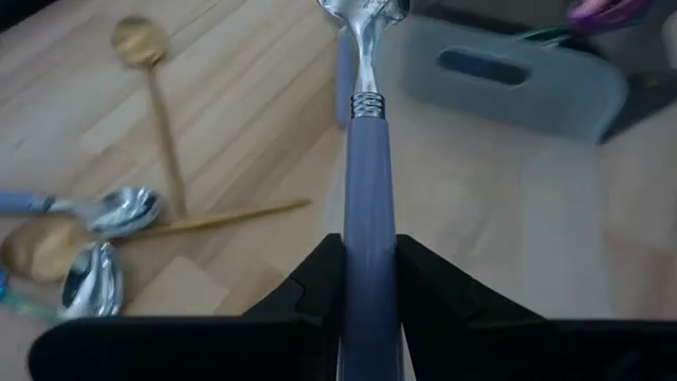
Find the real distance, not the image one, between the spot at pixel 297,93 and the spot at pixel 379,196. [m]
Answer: 0.201
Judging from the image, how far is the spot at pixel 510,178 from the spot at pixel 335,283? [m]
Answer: 0.218
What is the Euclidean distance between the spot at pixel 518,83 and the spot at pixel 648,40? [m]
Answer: 0.143
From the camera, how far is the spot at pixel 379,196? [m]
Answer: 0.090
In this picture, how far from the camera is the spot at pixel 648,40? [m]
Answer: 0.265
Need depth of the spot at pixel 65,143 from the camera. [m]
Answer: 0.235
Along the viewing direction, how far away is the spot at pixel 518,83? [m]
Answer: 0.218
